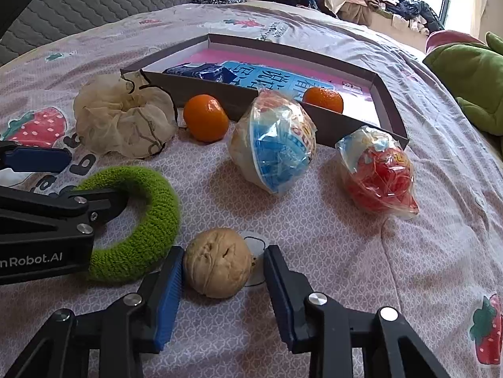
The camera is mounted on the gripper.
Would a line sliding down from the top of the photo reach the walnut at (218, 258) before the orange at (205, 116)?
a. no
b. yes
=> a. no
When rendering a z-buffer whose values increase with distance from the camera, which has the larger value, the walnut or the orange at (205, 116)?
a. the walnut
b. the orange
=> b. the orange
